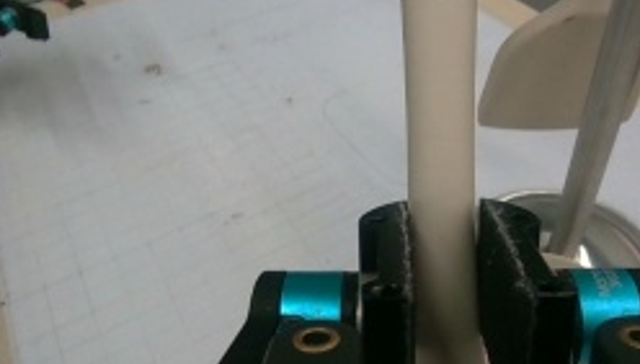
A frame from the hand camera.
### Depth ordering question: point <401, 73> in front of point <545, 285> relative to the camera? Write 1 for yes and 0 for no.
0

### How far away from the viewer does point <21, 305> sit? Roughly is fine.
Approximately 0.39 meters

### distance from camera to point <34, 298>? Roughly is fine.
Approximately 0.39 meters

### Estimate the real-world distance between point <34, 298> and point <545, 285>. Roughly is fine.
Approximately 0.39 meters

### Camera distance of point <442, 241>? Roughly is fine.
Approximately 0.10 meters

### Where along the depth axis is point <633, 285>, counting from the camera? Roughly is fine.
Approximately 0.07 meters

